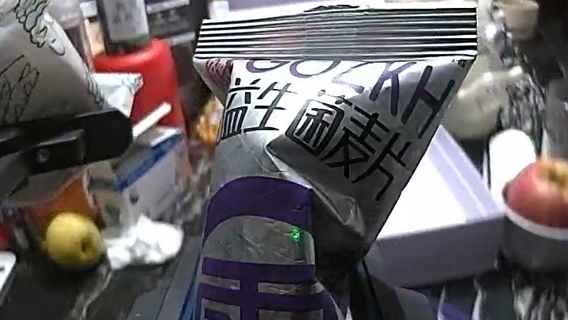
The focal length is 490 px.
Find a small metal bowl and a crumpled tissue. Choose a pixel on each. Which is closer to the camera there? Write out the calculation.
Small metal bowl: pixel (544, 250), depth ≈ 34.8 cm
Crumpled tissue: pixel (144, 241), depth ≈ 44.1 cm
Comparison: 34.8 < 44.1
Closer to the camera: small metal bowl
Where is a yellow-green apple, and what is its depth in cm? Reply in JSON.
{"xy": [70, 239], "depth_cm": 41.5}
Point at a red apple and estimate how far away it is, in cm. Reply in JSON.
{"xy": [548, 186], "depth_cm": 35.0}
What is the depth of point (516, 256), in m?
0.372
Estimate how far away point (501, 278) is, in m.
0.374
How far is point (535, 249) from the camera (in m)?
0.353
